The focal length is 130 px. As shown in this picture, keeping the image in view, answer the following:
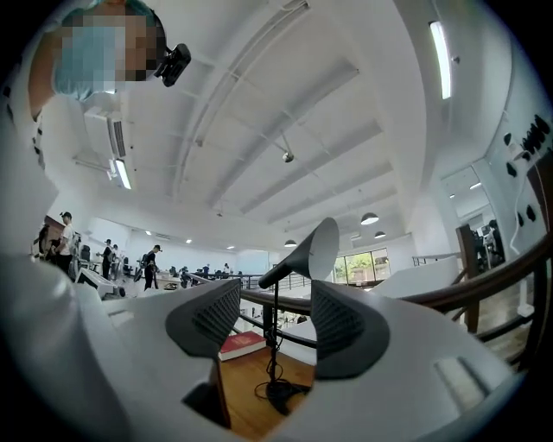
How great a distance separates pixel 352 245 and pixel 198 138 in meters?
8.350

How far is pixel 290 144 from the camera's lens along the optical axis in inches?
121.67

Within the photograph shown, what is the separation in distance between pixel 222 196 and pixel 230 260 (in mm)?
3828

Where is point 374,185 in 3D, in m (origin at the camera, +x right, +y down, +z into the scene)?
(3.858, -1.220, 4.187)

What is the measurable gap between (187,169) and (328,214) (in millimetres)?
6138

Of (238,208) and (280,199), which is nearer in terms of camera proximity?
(280,199)

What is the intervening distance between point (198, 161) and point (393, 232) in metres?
8.911

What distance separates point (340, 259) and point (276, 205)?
199.92 inches

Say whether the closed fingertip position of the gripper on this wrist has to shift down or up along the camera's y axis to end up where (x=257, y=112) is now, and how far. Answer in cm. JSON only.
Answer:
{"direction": "up", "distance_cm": 219.7}

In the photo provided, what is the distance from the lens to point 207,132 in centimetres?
242.5

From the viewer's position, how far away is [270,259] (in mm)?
7444

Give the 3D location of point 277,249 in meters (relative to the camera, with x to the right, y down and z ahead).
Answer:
(0.248, 1.775, 7.121)

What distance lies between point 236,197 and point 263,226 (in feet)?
8.140

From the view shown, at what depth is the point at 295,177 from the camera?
4.198 meters

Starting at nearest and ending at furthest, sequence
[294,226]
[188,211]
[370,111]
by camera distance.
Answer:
[370,111], [188,211], [294,226]

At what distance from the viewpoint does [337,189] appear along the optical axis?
186.20 inches

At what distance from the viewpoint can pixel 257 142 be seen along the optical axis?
3.024m

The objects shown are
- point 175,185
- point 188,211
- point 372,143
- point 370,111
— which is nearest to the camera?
point 370,111

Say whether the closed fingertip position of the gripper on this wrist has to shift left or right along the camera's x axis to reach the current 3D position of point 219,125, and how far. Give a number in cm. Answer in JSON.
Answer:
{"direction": "left", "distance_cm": 116.4}

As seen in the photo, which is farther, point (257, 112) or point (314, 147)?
point (314, 147)

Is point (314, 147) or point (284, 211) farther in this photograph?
point (284, 211)

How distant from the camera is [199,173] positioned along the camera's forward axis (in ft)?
12.383

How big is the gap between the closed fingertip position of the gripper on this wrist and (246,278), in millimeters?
7404

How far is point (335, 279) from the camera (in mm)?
6900

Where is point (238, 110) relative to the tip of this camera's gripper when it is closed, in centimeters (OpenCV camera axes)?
(-68.0, -220.1, 203.9)

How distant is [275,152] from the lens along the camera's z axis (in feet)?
10.746

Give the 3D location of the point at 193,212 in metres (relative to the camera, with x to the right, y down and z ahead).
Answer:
(-3.627, -0.196, 5.387)
